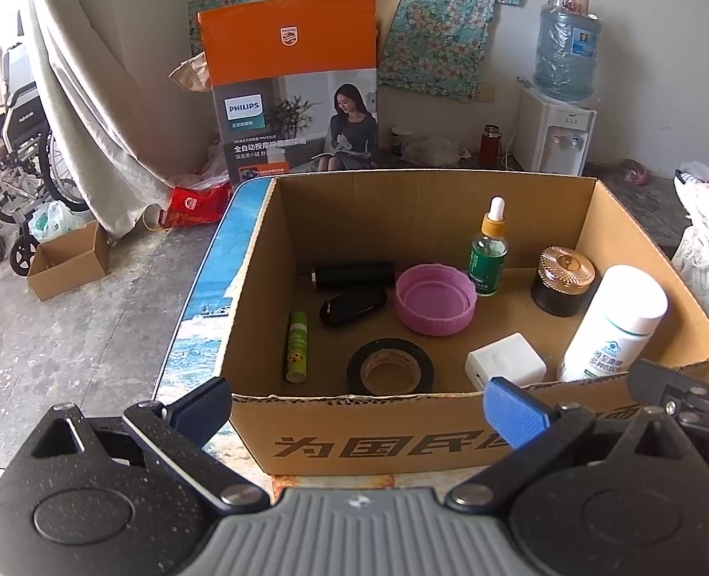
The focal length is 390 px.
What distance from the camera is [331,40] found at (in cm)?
84.5

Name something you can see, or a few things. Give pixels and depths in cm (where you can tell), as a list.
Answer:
- white pill bottle [612, 325]: 21.6 cm
- white square adapter [505, 365]: 27.6 cm
- water dispenser [559, 131]
- black tape roll [390, 368]: 30.7 cm
- open cardboard box [371, 435]: 19.7 cm
- green dropper bottle [489, 252]: 33.9 cm

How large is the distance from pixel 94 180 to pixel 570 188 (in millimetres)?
1410

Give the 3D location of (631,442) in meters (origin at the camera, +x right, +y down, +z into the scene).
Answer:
(0.061, 0.034, 0.065)

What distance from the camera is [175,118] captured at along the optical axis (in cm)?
128.9

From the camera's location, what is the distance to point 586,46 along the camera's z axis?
1112 mm

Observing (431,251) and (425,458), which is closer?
(425,458)

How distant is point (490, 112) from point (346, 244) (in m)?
1.563

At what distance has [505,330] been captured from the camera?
337 millimetres

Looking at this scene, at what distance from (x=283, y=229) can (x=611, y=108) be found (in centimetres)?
192.1

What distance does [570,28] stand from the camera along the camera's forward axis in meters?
1.085

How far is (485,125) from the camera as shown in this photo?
5.332ft

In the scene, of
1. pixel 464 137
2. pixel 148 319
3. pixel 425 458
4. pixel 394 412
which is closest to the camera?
pixel 394 412

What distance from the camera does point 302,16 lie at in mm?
790

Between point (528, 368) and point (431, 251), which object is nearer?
point (528, 368)

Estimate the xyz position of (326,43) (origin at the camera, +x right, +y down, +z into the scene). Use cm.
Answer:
(-7.1, -61.8, 85.1)

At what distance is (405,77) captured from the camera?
59.42 inches

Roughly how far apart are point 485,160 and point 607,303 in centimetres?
156.5
